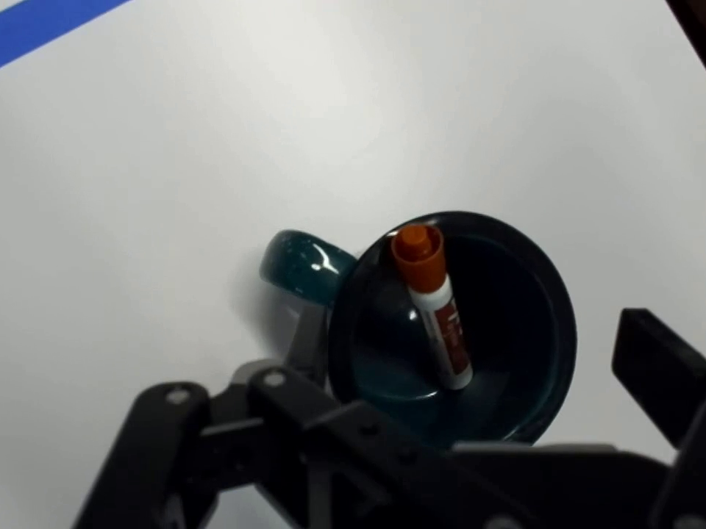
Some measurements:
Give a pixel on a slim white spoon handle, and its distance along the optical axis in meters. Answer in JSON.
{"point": null, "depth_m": null}
At which pixel can you see the handle, and how far away, in meters? Answer in JSON.
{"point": [305, 266], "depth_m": 0.217}
